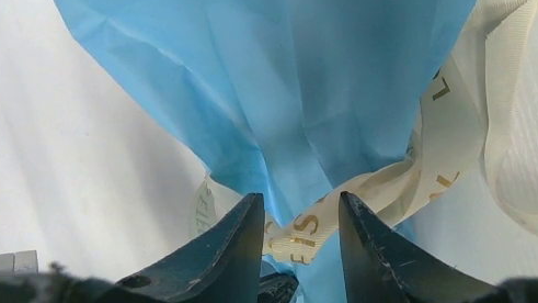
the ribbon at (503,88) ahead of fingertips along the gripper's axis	2.6 in
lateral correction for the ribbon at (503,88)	right
